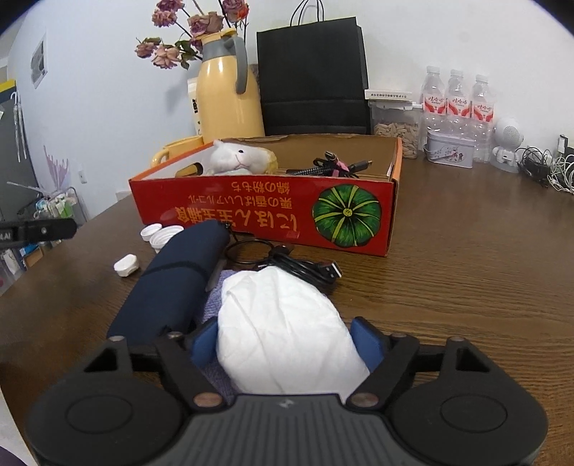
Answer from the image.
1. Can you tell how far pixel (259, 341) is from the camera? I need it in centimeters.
Approximately 11.7 centimeters.
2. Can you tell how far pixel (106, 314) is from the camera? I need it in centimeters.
Approximately 19.8 centimeters.
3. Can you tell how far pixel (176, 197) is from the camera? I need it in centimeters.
Approximately 28.0 centimeters.
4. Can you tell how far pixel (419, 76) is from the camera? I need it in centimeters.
Approximately 48.0 centimeters.
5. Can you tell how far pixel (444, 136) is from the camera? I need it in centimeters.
Approximately 44.0 centimeters.
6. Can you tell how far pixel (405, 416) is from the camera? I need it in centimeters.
Approximately 4.7 centimeters.
